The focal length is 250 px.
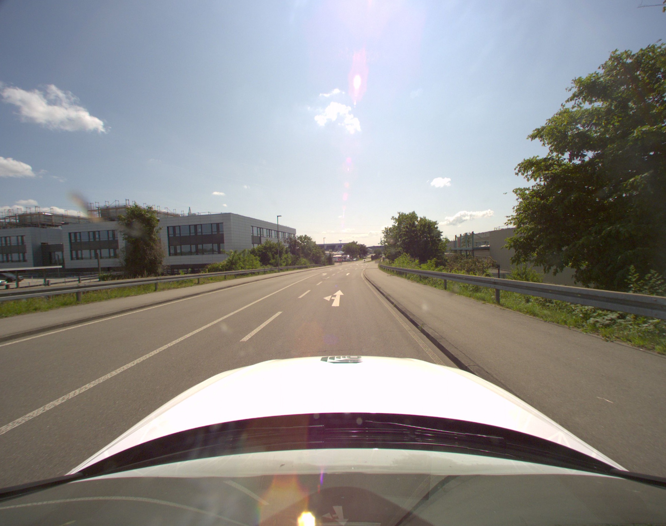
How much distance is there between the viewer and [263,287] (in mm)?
15087

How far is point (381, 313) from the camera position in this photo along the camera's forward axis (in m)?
7.13

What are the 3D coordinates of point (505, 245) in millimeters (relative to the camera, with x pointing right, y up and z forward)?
(6512, 625, 9678)

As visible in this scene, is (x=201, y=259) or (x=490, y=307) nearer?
(x=490, y=307)

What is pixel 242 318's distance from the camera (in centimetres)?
673

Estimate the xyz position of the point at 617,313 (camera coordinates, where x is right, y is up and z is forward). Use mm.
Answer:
(5302, -972, 4726)

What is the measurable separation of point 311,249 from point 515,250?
55827mm

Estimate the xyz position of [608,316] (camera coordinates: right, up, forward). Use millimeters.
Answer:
(4924, -987, 4529)

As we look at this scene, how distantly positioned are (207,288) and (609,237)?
16146 mm

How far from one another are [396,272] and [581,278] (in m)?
16.0

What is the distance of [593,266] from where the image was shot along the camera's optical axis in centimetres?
619

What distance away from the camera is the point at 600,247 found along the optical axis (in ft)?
21.1

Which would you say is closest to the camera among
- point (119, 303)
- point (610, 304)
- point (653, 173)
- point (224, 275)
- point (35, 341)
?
point (610, 304)

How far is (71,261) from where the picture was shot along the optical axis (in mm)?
60859

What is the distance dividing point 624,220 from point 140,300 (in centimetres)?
1514

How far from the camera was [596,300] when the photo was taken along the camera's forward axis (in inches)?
171

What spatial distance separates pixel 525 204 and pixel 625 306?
4617mm

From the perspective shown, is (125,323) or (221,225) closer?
(125,323)

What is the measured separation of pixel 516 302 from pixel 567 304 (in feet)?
5.12

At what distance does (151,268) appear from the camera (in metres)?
16.6

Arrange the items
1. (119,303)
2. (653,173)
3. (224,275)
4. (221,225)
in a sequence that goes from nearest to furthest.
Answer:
1. (653,173)
2. (119,303)
3. (224,275)
4. (221,225)

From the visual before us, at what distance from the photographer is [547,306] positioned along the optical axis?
619 cm

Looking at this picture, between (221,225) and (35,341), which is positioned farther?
(221,225)
